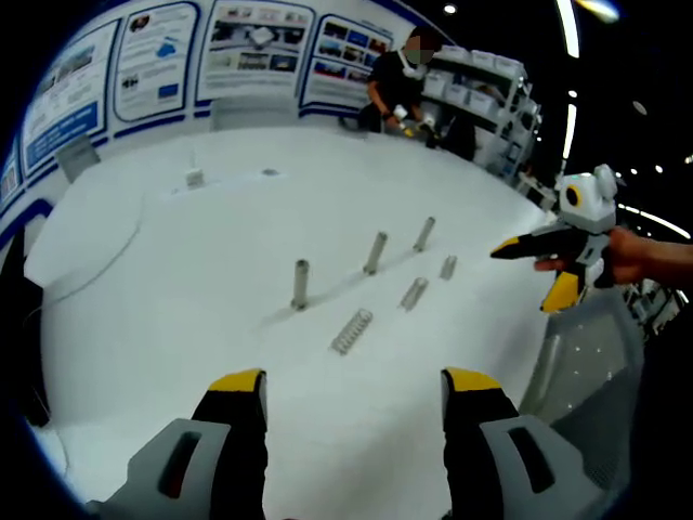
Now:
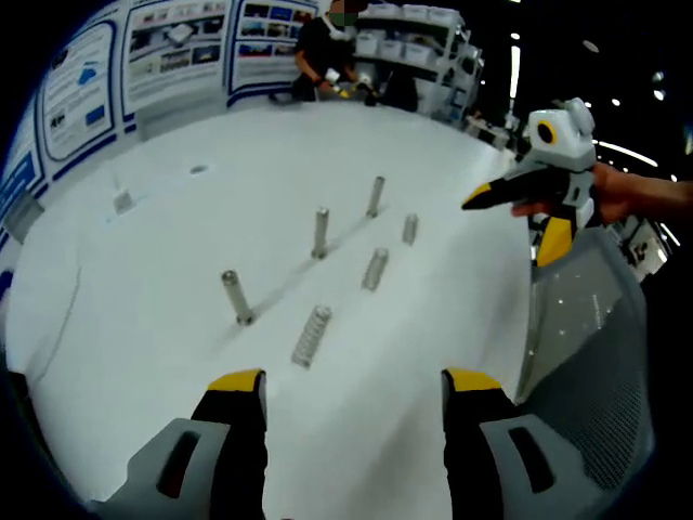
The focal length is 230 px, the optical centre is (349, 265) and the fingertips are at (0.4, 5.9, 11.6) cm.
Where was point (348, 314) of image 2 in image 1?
[384, 324]
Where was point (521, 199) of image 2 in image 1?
[543, 255]
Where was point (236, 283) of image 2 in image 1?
[306, 271]
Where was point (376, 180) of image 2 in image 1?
[427, 220]
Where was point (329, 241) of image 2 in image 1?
[380, 262]
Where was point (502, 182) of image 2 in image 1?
[530, 237]
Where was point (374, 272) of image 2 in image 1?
[412, 296]
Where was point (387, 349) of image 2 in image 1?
[411, 358]
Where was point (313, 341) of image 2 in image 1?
[353, 336]
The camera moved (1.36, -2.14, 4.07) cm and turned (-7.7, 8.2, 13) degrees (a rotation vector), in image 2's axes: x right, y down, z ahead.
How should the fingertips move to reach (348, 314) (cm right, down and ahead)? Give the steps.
In image 1: (384, 324)
Lens distortion: small
Without the rotation = (384, 324) rotated by (7.7, -8.2, -13) degrees = (359, 286)
Parallax in y = 286 − 314 = -28 px
Pixels from centre = 286 − 265 = 21 px
Depth = (focal length × move down − pixels from centre × move ahead) ÷ parallax = (230 × (-2.14) − 21 × 4.07) ÷ (-28) = (-492.2 − 85.47) ÷ (-28) = -577.67 ÷ (-28) = 20.6 cm
Right of the camera ≈ -0.2 cm
Down from the camera ≈ 4.5 cm
Offset = (right, down, depth) − fingertips = (-0.2, 4.5, 20.6) − (0.4, 5.9, 11.6) = (-0.6, -1.4, 9.0) cm
Would the fingertips close on that exact spot? no
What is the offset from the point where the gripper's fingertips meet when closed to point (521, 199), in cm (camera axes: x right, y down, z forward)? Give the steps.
In image 1: (543, 255)
Lens distortion: too large to triangulate
Depth ≈ 20.9 cm
Right of the camera ≈ 20.3 cm
Down from the camera ≈ -7.7 cm
Offset = (right, down, depth) − fingertips = (20.3, -7.7, 20.9) − (0.4, 5.9, 11.6) = (19.9, -13.6, 9.3) cm
Would the fingertips close on that exact spot? no
